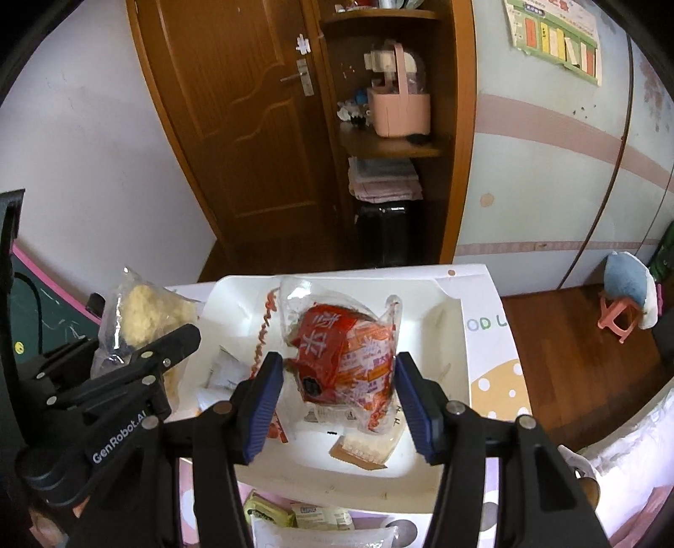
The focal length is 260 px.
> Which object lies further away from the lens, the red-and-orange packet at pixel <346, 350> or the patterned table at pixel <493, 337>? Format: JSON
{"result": "patterned table"}
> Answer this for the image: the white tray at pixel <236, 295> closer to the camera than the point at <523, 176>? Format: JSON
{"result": true}
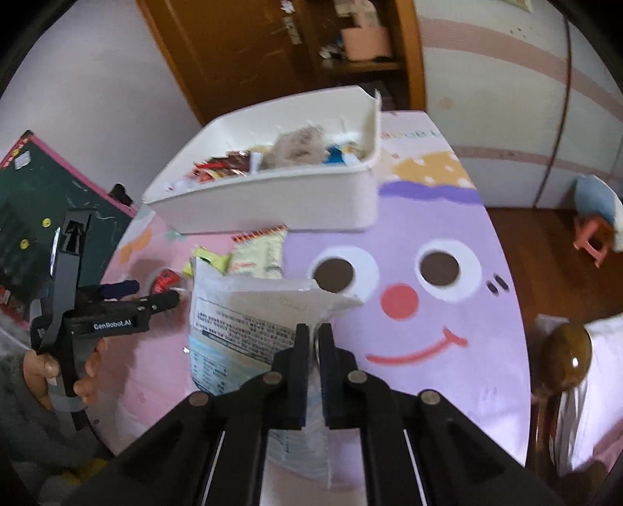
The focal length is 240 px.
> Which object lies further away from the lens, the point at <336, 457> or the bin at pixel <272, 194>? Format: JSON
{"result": "bin at pixel <272, 194>"}
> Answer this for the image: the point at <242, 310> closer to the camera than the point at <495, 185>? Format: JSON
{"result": true}
